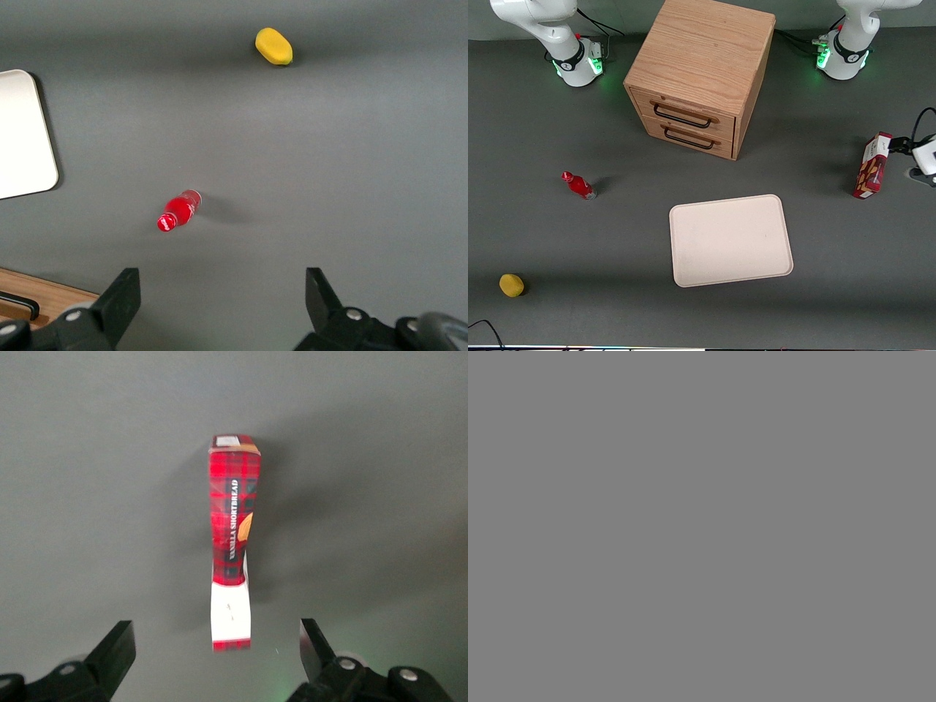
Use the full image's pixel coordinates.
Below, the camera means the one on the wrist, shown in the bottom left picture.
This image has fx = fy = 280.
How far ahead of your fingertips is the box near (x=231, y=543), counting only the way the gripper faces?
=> Projected onto the approach axis, the distance from the fingertips to the box near (x=231, y=543) comes to 90 mm.
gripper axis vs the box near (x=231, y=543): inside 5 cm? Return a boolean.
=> true
